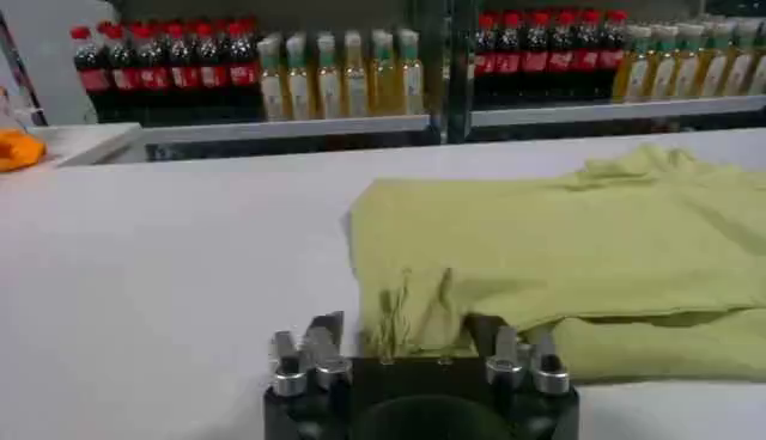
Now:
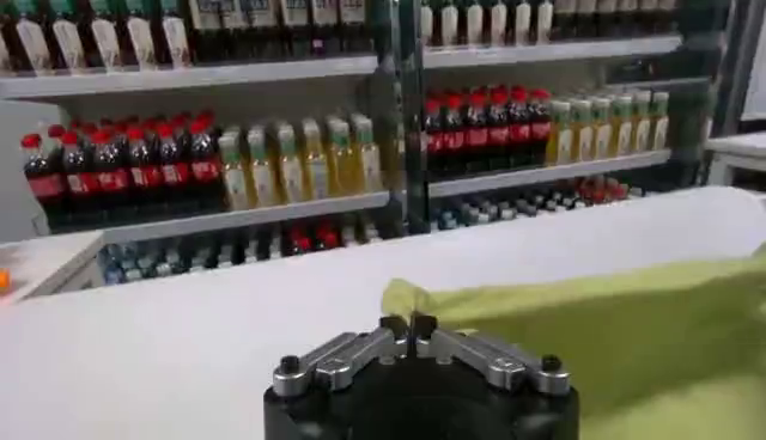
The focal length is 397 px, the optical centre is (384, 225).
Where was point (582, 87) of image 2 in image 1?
[672, 15]
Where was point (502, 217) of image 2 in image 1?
hidden
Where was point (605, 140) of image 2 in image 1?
[688, 76]
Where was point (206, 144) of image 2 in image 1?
[245, 48]
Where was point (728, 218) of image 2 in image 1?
out of view
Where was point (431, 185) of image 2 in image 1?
[475, 113]
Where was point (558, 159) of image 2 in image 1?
[627, 95]
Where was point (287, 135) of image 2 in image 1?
[327, 44]
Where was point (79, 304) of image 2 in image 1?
[99, 175]
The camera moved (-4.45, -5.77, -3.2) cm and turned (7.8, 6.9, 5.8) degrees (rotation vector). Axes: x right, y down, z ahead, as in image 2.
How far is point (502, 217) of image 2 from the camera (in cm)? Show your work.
Match in image 1: hidden, so can't triangulate
Estimated depth ≈ 125.7 cm
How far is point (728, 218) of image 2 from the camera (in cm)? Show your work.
Match in image 1: out of view, so can't triangulate
Estimated depth ≈ 61.7 cm
